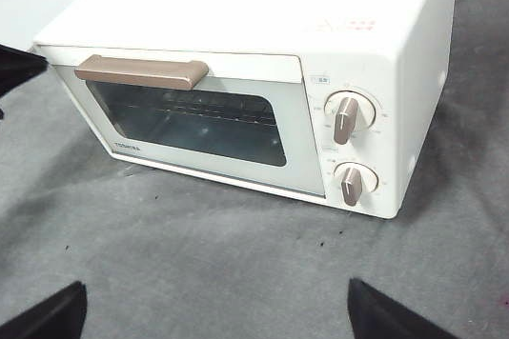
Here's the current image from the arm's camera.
Prompt: The beige bar handle is to the right of the end effector, true?
Response: no

Prompt: find the forward offset of the beige bar handle from the fingertips along the tool axis
Roughly is fine.
Response: 10 inches

